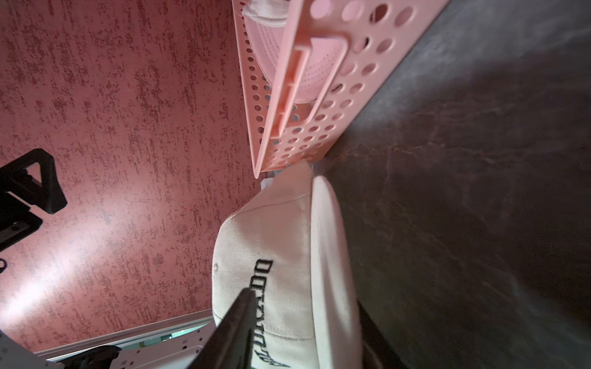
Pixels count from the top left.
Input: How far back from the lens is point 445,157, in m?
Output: About 0.113 m.
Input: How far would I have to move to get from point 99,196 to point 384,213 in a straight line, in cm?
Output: About 71.5 cm.
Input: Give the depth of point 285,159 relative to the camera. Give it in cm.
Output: About 20.7 cm.
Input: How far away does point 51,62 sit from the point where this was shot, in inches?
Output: About 17.6 in.
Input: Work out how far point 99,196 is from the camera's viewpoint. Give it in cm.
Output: About 55.3 cm.
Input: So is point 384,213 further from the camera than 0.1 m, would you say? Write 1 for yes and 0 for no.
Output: 1
